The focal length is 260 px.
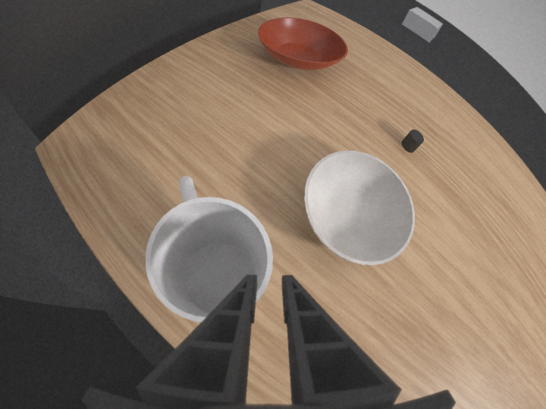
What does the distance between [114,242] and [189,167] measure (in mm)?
110

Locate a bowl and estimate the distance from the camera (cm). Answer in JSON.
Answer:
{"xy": [359, 207], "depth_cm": 26.6}

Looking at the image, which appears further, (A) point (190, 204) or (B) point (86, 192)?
(B) point (86, 192)

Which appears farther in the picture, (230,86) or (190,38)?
(190,38)

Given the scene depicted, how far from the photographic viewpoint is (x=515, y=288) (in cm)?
25.8

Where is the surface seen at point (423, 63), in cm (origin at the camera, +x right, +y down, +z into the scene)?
(129.6, -121.8, 175.0)

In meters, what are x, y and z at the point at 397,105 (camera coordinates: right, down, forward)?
(0.195, -0.155, 0.355)

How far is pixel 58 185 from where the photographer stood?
0.231 m

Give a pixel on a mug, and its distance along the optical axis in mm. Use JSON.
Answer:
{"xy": [205, 253], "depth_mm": 226}

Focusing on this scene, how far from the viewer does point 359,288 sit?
0.236 m

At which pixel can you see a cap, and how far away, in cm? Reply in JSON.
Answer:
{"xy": [412, 141], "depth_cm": 29.9}

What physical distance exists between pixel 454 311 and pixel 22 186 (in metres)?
1.623

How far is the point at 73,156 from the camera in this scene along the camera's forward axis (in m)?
0.248

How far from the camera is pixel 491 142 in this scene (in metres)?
0.376

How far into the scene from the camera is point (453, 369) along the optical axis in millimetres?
207

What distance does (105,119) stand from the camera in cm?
27.4

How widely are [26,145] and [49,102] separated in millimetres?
1163

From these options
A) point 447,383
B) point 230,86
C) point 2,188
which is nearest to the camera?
point 447,383

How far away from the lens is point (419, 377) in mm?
202

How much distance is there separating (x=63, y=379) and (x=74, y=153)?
43.0 cm
